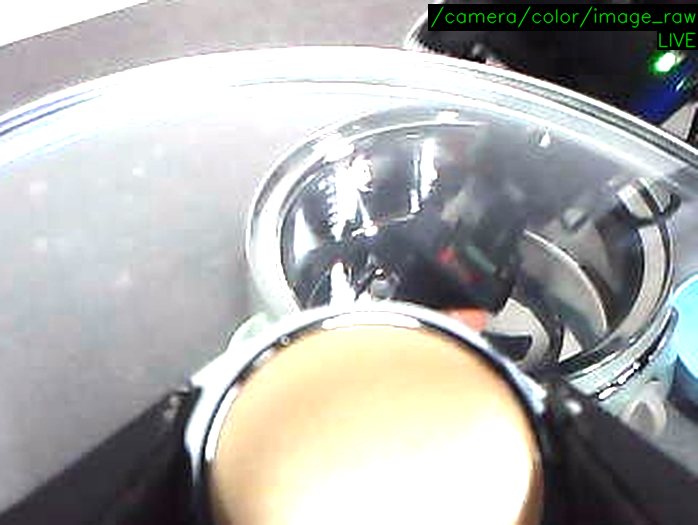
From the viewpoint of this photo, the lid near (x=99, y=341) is 19.7 cm away.
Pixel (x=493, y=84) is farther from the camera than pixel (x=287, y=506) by 11.6 cm.
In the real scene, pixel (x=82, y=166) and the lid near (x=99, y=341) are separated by 3.7 cm, point to point.
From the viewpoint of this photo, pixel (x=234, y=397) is 11.2 cm away.
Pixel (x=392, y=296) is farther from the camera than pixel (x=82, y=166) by 6.0 cm.
